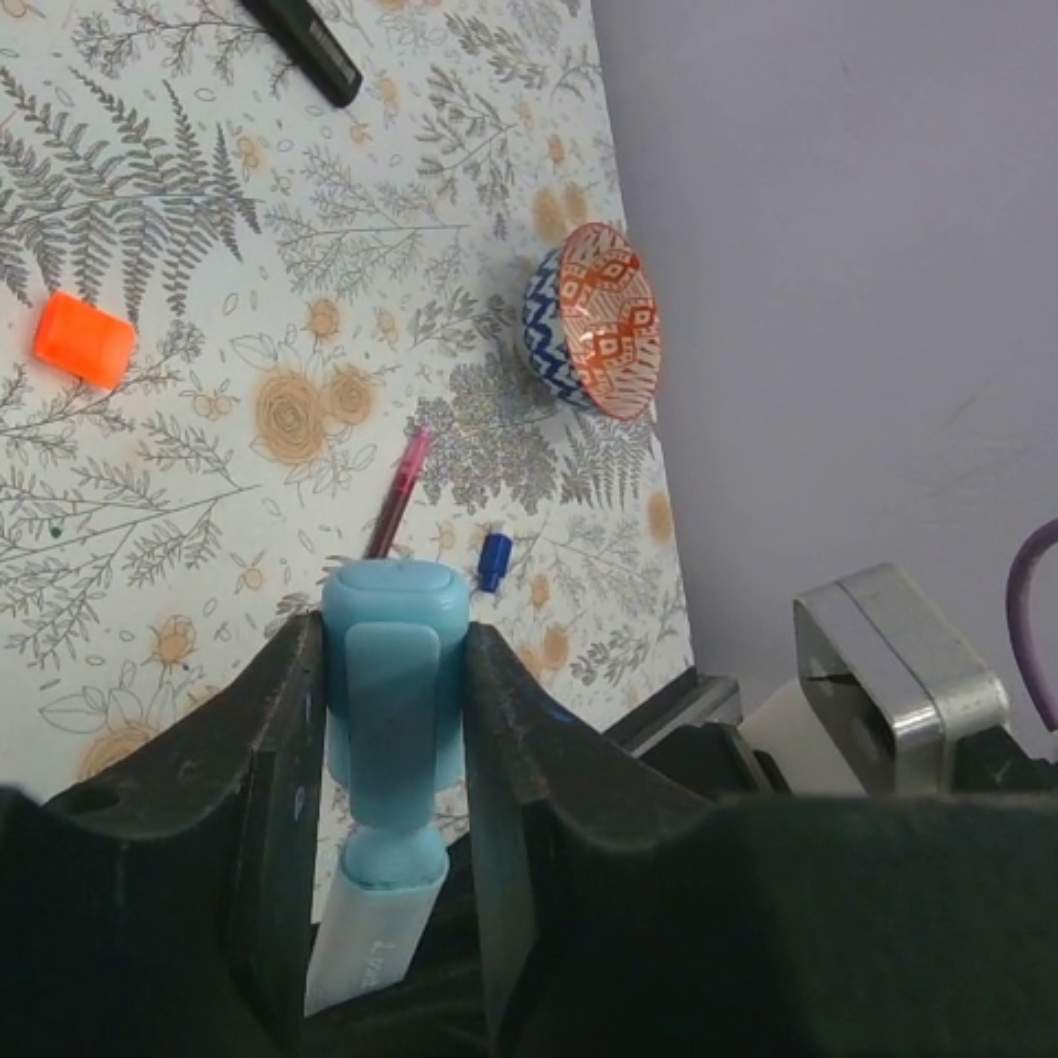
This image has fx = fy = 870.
[request] I'm curious how wide the orange cap is.
[reply] About 33 mm.
[request] Tell me the distance from the camera to the light-blue marker at (391, 616).
[reply] About 136 mm.
[request] Not the pixel distance, the real one: how far is the light-blue marker at (391, 616) from the orange cap at (82, 340)?
[reply] About 226 mm.
